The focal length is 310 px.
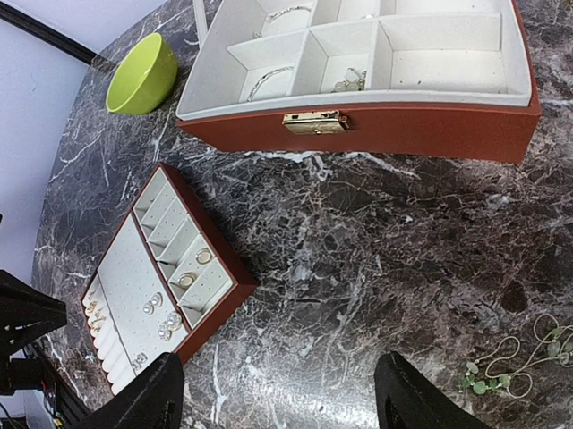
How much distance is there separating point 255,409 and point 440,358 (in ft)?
0.437

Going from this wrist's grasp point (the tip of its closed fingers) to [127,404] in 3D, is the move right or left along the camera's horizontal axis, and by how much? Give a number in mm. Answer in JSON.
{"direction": "left", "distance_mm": 39}

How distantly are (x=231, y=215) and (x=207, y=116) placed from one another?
3.23 inches

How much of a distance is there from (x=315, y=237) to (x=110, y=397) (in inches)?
12.52

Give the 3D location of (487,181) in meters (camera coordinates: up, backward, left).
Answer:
(0.019, -0.149, -0.122)

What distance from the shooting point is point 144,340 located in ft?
0.773

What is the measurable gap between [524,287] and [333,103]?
145 millimetres

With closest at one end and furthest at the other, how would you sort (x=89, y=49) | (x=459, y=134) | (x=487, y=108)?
(x=487, y=108)
(x=459, y=134)
(x=89, y=49)

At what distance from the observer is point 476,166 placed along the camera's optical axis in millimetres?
155

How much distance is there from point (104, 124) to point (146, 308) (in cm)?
36.1

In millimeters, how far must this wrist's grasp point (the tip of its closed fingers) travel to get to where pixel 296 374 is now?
106

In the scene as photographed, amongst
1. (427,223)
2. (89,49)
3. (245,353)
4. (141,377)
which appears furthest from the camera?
(89,49)

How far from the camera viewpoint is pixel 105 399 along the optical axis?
29.3 cm

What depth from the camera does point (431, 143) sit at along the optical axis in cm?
15.4

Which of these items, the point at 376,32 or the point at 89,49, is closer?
the point at 376,32

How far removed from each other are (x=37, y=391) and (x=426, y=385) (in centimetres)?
74.0

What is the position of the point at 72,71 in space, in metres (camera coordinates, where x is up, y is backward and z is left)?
(0.394, -0.645, 0.561)

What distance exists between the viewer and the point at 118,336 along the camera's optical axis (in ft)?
0.851

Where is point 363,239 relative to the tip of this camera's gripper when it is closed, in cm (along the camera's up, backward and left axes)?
(3.7, -9.0, -5.2)

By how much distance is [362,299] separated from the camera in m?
0.175

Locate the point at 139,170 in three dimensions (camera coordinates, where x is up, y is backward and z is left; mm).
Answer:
(54, -340, 167)

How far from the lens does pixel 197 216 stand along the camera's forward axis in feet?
0.775

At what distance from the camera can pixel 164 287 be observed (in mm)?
235

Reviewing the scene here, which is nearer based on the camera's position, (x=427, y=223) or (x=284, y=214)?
(x=427, y=223)

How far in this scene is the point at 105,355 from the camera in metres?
0.270

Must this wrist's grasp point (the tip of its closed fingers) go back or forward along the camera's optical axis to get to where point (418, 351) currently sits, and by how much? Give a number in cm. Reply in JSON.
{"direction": "forward", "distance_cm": 5.6}
